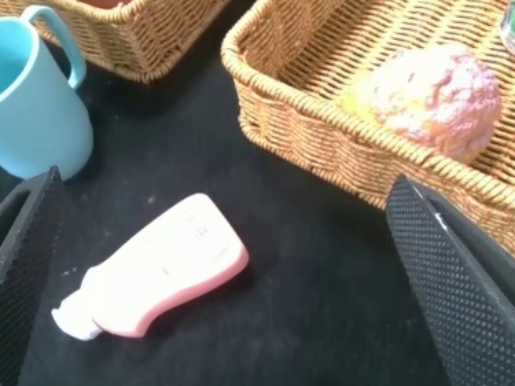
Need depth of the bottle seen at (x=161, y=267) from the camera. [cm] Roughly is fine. Depth: 25 centimeters.
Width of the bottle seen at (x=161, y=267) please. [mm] Probably around 48 millimeters.
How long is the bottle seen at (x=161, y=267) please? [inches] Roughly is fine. Maybe 4 inches.
